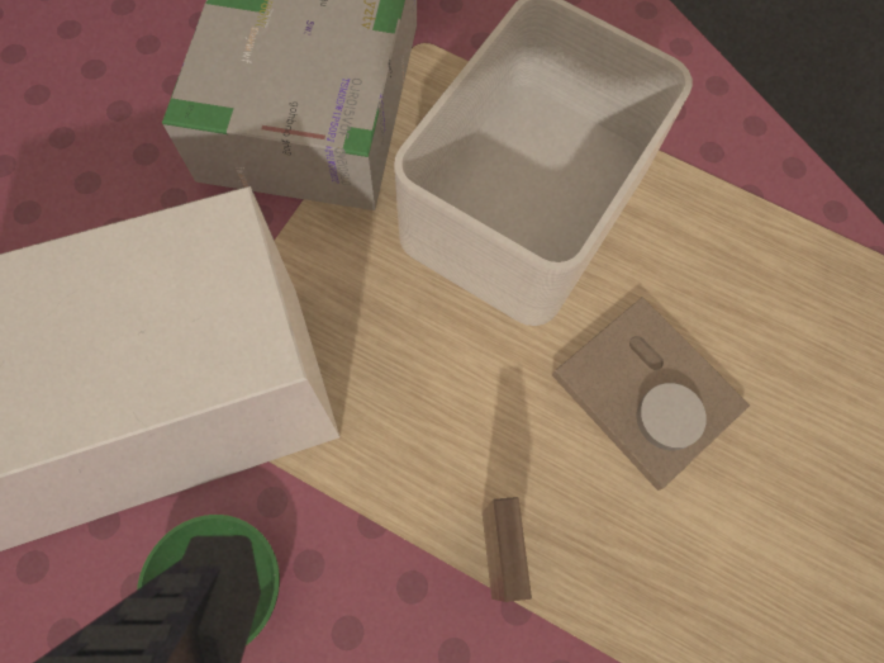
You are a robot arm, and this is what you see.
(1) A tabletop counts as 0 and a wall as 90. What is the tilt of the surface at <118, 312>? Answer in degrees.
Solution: about 0 deg
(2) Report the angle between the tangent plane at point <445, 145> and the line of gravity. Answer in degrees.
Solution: about 0 deg
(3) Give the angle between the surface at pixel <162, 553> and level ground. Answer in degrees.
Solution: about 77 deg
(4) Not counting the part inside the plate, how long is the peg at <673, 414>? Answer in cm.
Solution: about 0.7 cm
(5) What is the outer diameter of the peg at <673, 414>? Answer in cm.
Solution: about 2.8 cm
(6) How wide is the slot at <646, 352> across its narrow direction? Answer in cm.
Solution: about 0.8 cm
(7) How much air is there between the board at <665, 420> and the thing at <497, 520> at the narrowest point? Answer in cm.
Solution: about 5.7 cm
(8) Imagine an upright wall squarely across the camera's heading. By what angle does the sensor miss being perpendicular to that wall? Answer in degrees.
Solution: about 20 deg
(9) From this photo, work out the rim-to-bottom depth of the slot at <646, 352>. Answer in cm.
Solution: about 0.3 cm
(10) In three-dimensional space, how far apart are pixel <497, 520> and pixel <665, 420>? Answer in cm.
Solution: about 9.6 cm
